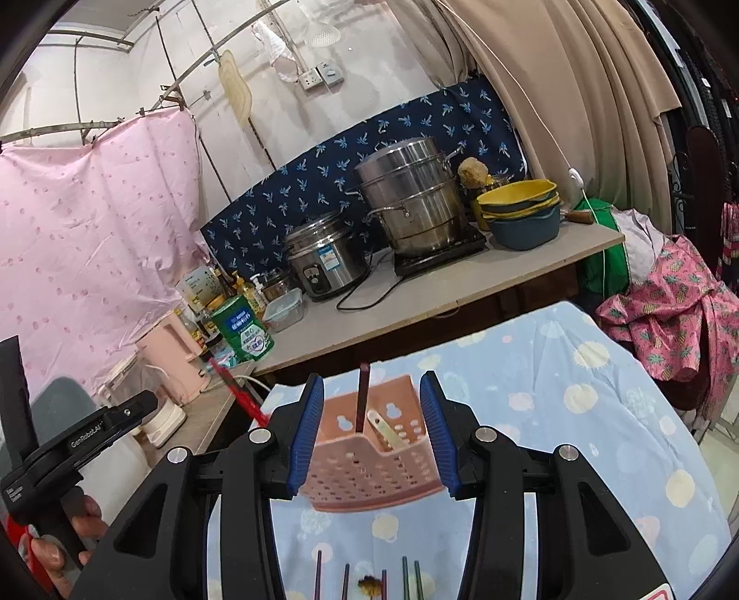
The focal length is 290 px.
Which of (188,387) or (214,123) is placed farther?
(214,123)

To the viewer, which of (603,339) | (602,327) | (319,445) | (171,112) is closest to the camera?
(319,445)

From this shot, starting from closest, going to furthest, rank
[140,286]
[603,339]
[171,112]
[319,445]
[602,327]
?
1. [319,445]
2. [603,339]
3. [602,327]
4. [140,286]
5. [171,112]

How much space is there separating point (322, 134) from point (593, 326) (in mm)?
1196

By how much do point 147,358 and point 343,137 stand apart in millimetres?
1019

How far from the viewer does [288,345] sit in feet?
2.600

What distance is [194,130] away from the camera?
1.013 m

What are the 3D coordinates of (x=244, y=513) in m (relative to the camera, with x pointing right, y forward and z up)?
(-0.028, 0.047, -0.045)

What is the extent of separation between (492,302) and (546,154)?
631 mm

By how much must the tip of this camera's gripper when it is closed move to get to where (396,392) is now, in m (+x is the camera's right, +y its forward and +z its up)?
(0.024, 0.160, -0.048)

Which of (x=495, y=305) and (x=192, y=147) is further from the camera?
(x=192, y=147)

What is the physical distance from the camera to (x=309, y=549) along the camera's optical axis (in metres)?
0.259

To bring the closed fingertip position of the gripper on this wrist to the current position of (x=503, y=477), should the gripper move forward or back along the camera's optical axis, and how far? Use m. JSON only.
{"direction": "back", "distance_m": 0.072}

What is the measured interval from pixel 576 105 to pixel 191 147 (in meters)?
1.686

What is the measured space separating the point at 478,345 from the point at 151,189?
1.300 meters

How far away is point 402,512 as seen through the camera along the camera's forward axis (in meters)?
0.273

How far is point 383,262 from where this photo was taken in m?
1.076

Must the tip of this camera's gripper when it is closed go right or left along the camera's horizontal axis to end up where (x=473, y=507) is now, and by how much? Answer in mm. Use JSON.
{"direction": "right", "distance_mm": 110}

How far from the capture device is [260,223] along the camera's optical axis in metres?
1.161

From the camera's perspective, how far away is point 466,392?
1.325ft

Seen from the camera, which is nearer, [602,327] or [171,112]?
[602,327]

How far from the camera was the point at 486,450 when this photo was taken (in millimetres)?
67

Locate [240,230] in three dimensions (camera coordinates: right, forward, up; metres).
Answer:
(-0.596, 1.178, 0.367)

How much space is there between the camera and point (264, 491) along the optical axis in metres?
0.061

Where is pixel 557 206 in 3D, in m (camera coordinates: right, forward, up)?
(0.476, 0.585, 0.267)

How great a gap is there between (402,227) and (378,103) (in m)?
0.683

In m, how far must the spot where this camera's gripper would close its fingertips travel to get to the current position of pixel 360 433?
0.130
